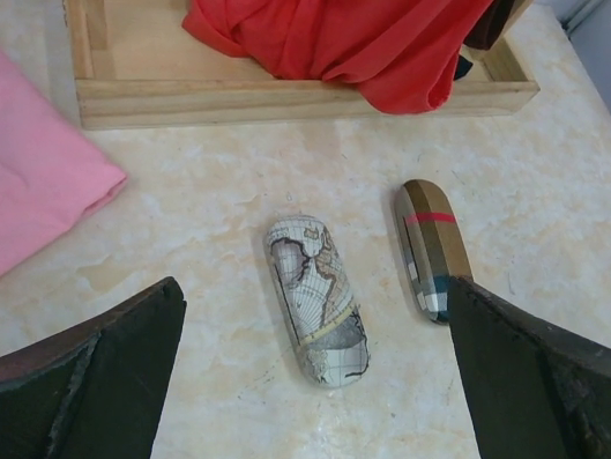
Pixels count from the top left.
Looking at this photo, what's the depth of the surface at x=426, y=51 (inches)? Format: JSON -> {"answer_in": 14.8}
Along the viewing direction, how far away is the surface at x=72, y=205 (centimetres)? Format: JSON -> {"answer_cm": 36.9}
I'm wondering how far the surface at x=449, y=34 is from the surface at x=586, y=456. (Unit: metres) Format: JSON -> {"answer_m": 0.350}
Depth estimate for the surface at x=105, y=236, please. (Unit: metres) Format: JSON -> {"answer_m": 0.389}
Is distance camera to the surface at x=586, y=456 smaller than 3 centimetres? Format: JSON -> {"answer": false}
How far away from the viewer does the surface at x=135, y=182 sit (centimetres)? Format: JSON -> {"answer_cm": 41.9}
